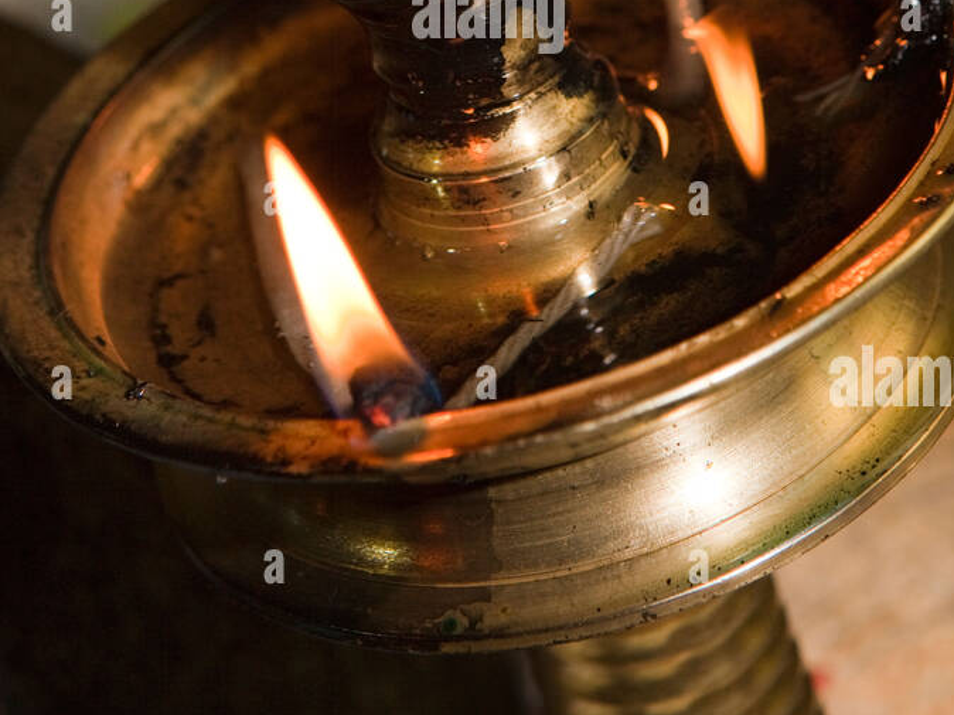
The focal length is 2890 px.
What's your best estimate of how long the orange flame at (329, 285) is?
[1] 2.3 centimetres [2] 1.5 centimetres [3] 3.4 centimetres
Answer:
[3] 3.4 centimetres
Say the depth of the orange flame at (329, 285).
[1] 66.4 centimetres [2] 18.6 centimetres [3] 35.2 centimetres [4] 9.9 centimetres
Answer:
[3] 35.2 centimetres
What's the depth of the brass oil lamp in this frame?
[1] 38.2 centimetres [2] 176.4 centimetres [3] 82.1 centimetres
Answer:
[1] 38.2 centimetres
